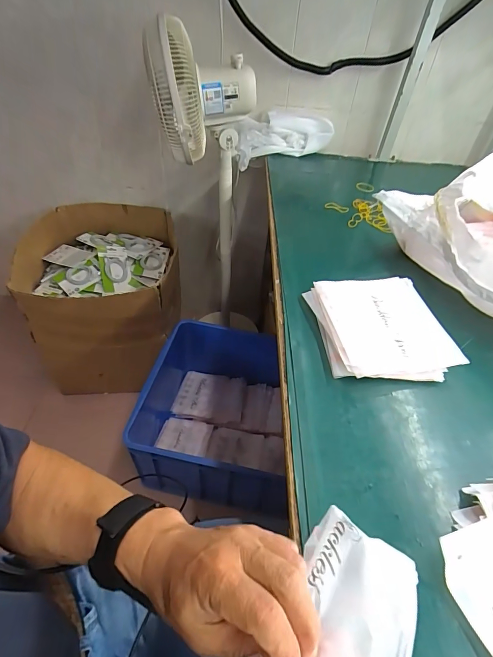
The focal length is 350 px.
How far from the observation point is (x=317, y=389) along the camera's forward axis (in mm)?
467

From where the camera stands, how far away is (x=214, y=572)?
0.228 m

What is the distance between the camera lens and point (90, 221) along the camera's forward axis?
4.478 feet

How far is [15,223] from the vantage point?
142.9cm

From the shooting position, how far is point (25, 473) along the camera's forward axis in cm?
32.7

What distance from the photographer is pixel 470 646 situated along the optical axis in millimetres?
295

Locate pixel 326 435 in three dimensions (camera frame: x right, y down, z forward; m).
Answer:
(0.096, 0.129, 0.420)

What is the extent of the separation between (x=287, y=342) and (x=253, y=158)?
0.820 meters

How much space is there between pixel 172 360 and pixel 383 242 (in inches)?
34.54

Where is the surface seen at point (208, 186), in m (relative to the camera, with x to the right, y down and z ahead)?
(-0.147, -0.543, 1.338)

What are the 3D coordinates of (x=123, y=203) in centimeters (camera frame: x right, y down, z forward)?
(-46.5, -47.3, 132.2)

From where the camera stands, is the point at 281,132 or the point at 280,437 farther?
the point at 280,437

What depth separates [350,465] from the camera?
399 mm

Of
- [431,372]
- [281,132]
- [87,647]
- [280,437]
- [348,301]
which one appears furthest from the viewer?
[280,437]

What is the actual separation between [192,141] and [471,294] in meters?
0.674

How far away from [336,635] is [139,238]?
1350 millimetres

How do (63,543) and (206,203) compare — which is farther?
(206,203)

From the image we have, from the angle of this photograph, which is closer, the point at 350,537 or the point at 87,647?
the point at 350,537

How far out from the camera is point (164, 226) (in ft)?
4.350

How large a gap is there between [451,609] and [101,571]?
0.309 m

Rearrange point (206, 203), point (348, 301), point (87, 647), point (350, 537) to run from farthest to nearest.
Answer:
point (206, 203) → point (348, 301) → point (87, 647) → point (350, 537)

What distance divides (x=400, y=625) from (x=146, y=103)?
1.183m

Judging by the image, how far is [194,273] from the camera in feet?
5.820
